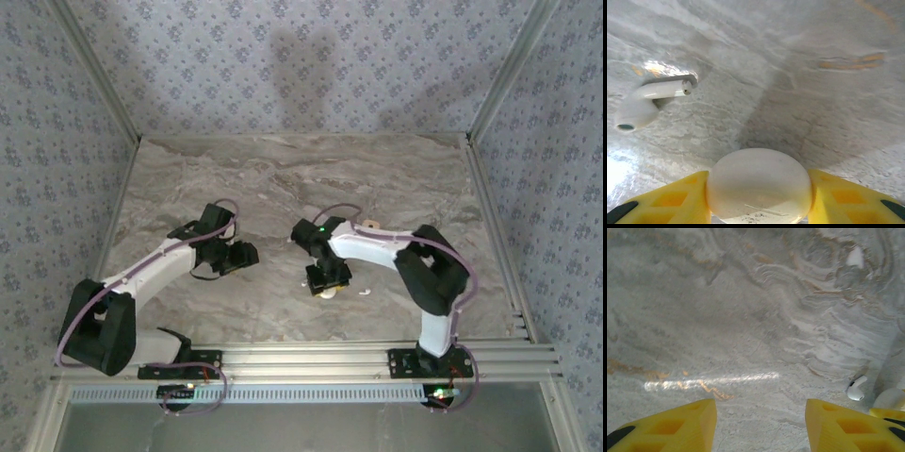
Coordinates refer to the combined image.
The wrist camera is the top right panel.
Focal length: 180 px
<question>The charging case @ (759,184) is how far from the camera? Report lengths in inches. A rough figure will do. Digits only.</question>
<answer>3</answer>
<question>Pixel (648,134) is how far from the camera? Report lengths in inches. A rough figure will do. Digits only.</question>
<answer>4</answer>
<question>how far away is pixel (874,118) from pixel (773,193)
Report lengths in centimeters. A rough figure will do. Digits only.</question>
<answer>6</answer>
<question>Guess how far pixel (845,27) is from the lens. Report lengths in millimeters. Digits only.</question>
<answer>62</answer>
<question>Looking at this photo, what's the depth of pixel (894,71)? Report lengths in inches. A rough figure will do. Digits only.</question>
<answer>3</answer>
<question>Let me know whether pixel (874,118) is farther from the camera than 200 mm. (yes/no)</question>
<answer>No</answer>
